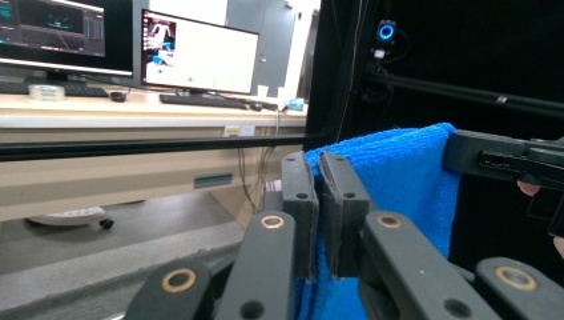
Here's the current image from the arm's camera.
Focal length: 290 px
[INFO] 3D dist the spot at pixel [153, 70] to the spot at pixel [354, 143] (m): 1.53
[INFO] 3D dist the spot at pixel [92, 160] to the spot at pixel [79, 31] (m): 0.60
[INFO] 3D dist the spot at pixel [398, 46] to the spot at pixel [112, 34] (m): 1.30
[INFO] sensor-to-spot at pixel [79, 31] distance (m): 1.25
